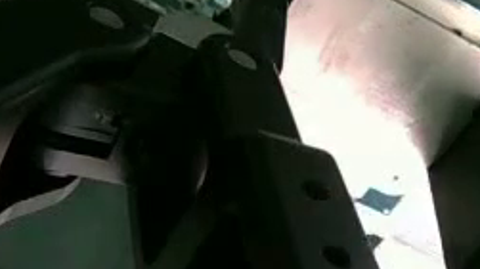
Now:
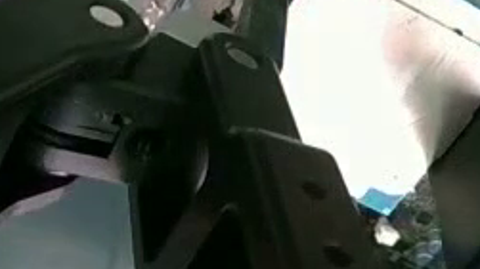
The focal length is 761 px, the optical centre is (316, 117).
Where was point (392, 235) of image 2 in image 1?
hidden
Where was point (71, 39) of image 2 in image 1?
on the gripper
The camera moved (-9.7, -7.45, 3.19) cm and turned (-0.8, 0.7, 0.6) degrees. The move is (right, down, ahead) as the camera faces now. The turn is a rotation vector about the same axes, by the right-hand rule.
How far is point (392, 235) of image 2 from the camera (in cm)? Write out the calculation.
In image 1: hidden, so can't triangulate
Depth ≈ 31.2 cm
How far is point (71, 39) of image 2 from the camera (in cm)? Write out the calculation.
In image 1: it moves with the camera, so can't triangulate
Depth ≈ 10.0 cm
